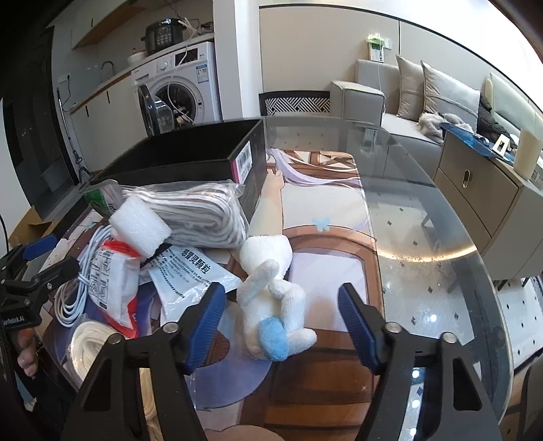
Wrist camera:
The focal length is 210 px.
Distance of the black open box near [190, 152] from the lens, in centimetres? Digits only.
24.2

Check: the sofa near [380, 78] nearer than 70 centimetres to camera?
nope

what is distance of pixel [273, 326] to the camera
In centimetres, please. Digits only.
9.5

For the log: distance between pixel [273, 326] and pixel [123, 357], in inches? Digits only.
2.8

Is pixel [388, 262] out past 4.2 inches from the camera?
yep

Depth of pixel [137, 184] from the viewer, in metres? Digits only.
0.147

